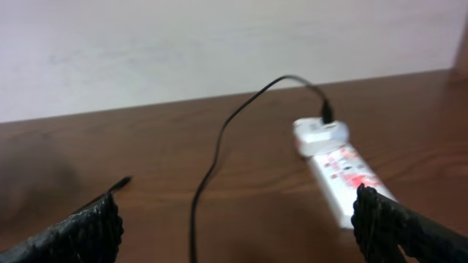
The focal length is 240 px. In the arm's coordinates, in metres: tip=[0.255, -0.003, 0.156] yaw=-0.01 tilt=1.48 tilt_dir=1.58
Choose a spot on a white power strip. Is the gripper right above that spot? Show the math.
White power strip: at (341, 171)
Spot straight below the gripper: below the picture
Gap right in the picture ≈ 0.121 m
Gap up in the picture ≈ 0.172 m
Picture right, in the arm's axes = (cos(yaw), sin(yaw)) = (cos(-0.01), sin(-0.01)) = (1.000, -0.010)
Picture up, in the arm's axes = (-sin(yaw), cos(yaw)) = (0.010, 1.000)
Move = gap right * picture right + gap up * picture up = 0.121 * (1.000, -0.010) + 0.172 * (0.010, 1.000) = (0.123, 0.171) m
New position = tip + move = (0.255, -0.003) + (0.123, 0.171) = (0.378, 0.168) m
Distance to move = sqrt(0.123^2 + 0.171^2) = 0.211 m
Lined up (within 0.02 m)? 0.211 >= 0.02, so no
